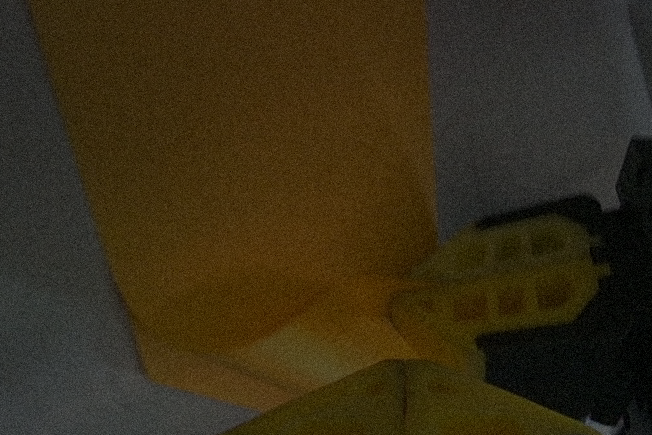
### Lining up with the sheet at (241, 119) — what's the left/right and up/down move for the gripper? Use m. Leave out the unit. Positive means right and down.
[-0.040, -0.035]

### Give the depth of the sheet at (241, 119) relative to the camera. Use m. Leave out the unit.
0.125

